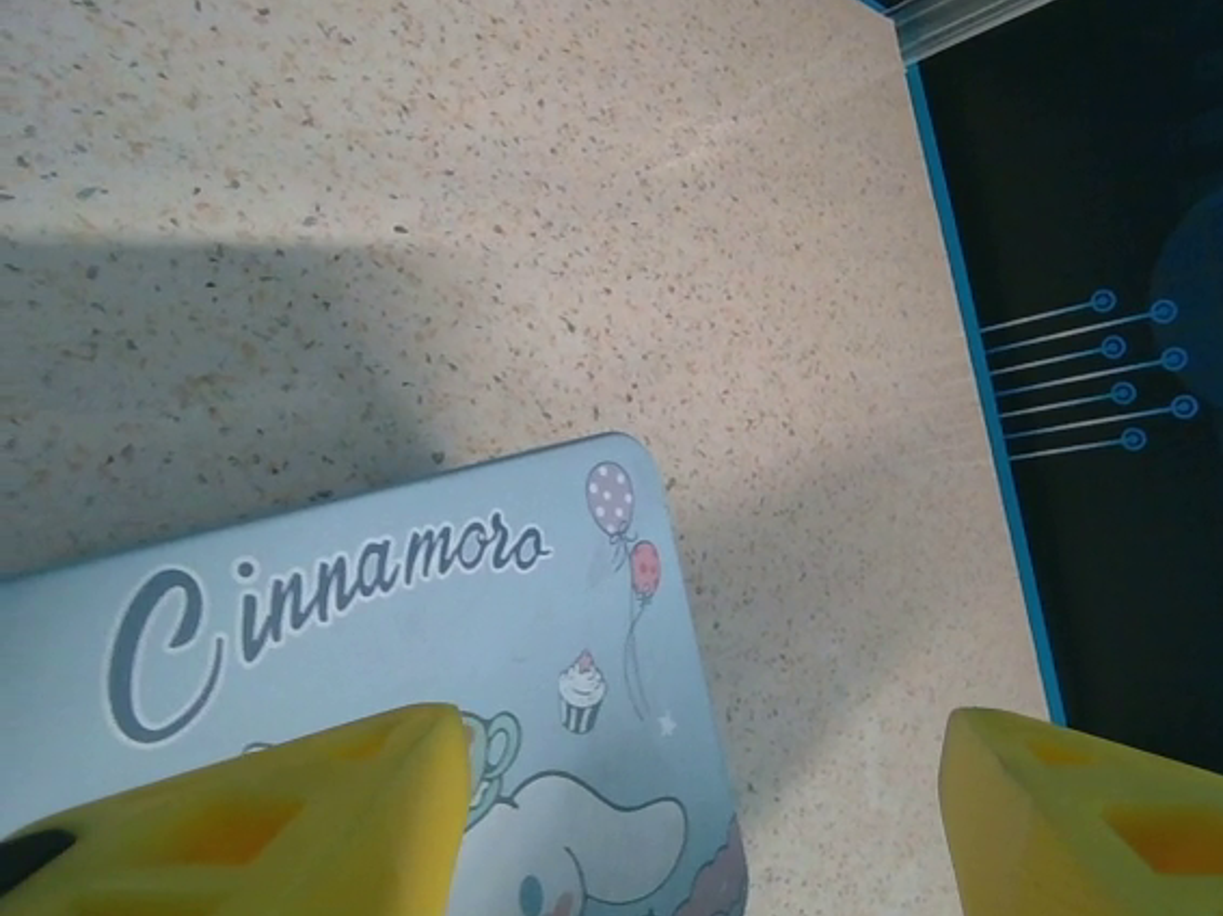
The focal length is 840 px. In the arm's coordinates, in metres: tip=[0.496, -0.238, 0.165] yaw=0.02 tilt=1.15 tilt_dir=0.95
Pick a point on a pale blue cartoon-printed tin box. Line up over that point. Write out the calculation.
Pale blue cartoon-printed tin box: at (506, 590)
Going straight down, the gripper lands at: (152, 736)
Error right in the image ≈ 0.030 m
Error up in the image ≈ 0.028 m
Image right, in the arm's axes = (cos(yaw), sin(yaw)) = (cos(0.02), sin(0.02)) = (1.000, 0.020)
Image up, in the arm's axes = (-sin(yaw), cos(yaw)) = (-0.020, 1.000)
Move = error right × image right + error up × image up = 0.030 × (1.000, 0.020) + 0.028 × (-0.020, 1.000) = (0.029, 0.029) m
Goal = tip + move = (0.496, -0.238) + (0.029, 0.029) = (0.525, -0.209) m
Distance to move = √(0.029² + 0.029²) = 0.041 m
Lined up before moving (within 0.02 m)? 0.041 ≥ 0.02, so no
